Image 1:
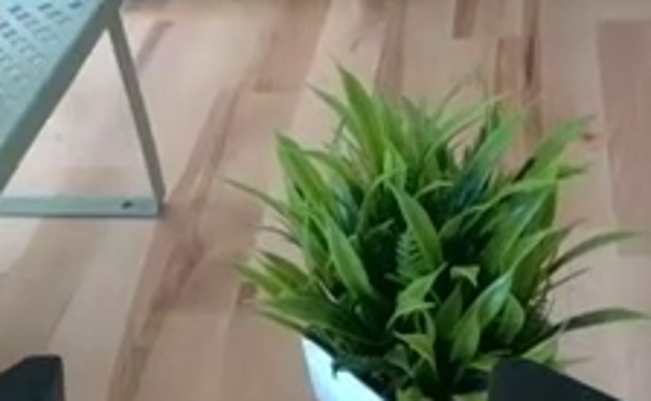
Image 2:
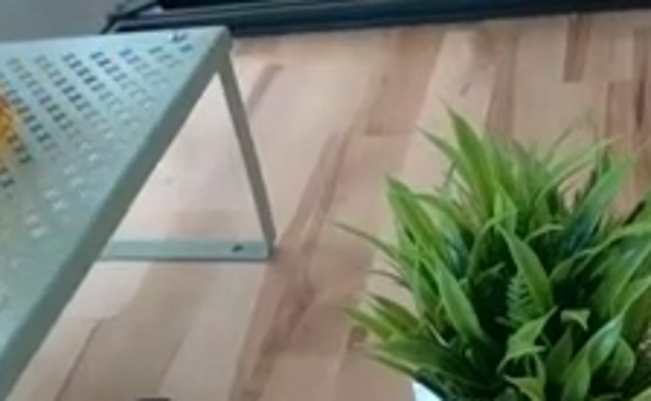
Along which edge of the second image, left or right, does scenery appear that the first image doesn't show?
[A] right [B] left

B

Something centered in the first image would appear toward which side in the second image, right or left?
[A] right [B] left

A

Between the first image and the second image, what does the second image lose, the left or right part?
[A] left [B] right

B

